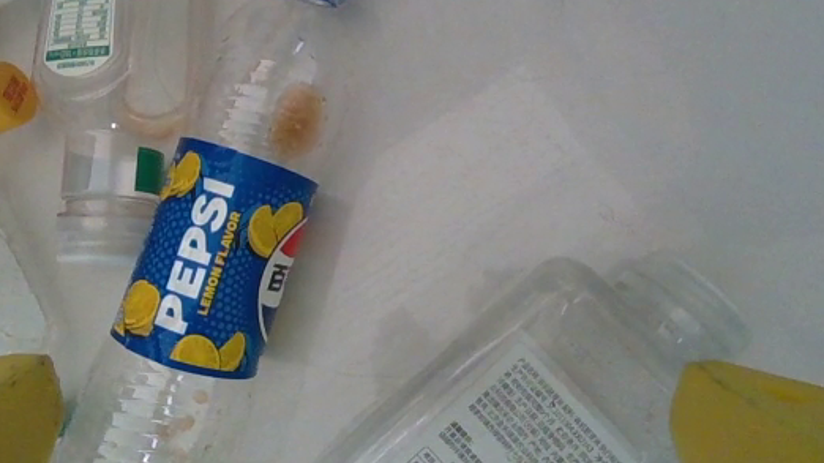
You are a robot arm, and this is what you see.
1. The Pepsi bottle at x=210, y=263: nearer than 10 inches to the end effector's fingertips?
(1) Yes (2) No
1
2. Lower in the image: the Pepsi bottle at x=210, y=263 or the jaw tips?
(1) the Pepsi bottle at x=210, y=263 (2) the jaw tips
2
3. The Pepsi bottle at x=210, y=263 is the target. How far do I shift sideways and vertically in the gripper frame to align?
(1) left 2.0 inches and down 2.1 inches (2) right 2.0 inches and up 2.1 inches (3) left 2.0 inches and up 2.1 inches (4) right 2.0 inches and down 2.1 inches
1
